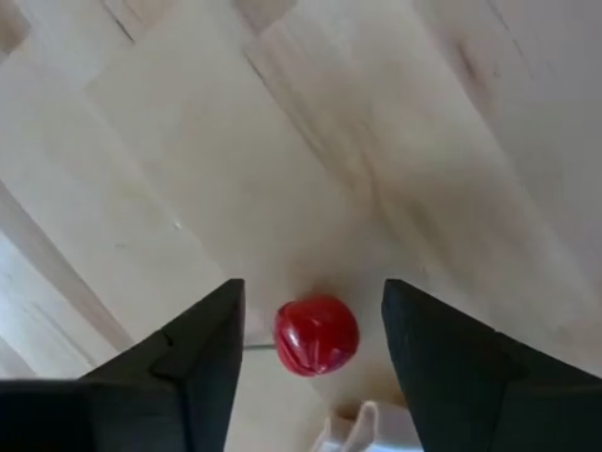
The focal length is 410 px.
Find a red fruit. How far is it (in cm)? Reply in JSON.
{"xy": [316, 334], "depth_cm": 11.9}
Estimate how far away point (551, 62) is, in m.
0.111
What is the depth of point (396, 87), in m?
0.118
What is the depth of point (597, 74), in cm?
11.1
